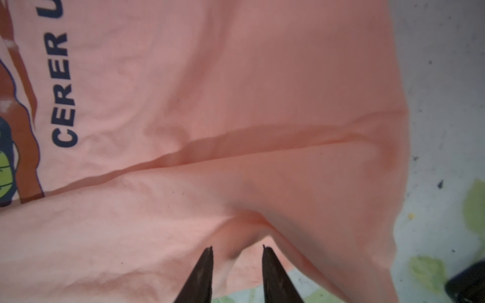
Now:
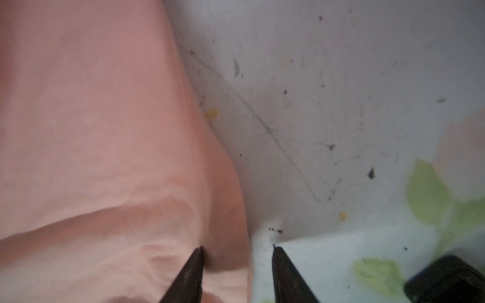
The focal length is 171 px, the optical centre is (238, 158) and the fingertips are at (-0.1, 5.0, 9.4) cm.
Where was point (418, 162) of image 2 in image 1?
[476, 181]
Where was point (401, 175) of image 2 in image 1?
[462, 190]
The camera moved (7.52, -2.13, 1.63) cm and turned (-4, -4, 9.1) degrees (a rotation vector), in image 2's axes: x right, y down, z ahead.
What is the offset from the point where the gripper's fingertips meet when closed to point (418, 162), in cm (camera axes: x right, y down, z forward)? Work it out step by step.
In image 1: (476, 181)
Lens distortion: small
Without the rotation = (476, 181) rotated by (4, 4, -9.1) degrees = (515, 128)
Parallax in x = 515 - 418 = 97 px
Pixels from centre = 515 - 238 = 277 px
Depth = (focal length · move right - pixels from centre · move ahead) / parallax = (171 · 7.52 - 277 · 1.63) / 97 = (1285.92 - 451.51) / 97 = 834.41 / 97 = 8.6 cm
Right of the camera = (x - centre x) · depth / focal length = (418 - 238) · 8.6 / 171 = 9.1 cm
Down from the camera = (y - centre y) · depth / focal length = (162 - 158) · 8.6 / 171 = 0.2 cm
From the fingertips = (right, down, depth) - fingertips = (9.1, 0.2, 8.6) - (-0.1, 5.0, 9.4) = (9.2, -4.8, -0.8) cm
Would closing now pinch that exact spot? no
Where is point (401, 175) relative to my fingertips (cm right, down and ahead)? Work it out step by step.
In image 1: (462, 190)
Lens distortion: small
Without the rotation = (462, 190) rotated by (4, 4, -9.1) degrees = (498, 140)
Parallax in x = 498 - 401 = 97 px
Pixels from centre = 498 - 238 = 260 px
Depth = (focal length · move right - pixels from centre · move ahead) / parallax = (171 · 7.52 - 260 · 1.63) / 97 = (1285.92 - 423.8) / 97 = 862.12 / 97 = 8.9 cm
Right of the camera = (x - centre x) · depth / focal length = (401 - 238) · 8.9 / 171 = 8.5 cm
Down from the camera = (y - centre y) · depth / focal length = (175 - 158) · 8.9 / 171 = 0.9 cm
From the fingertips = (right, down, depth) - fingertips = (8.5, 0.9, 8.9) - (-0.1, 5.0, 9.4) = (8.6, -4.1, -0.5) cm
Would closing now pinch that exact spot? no
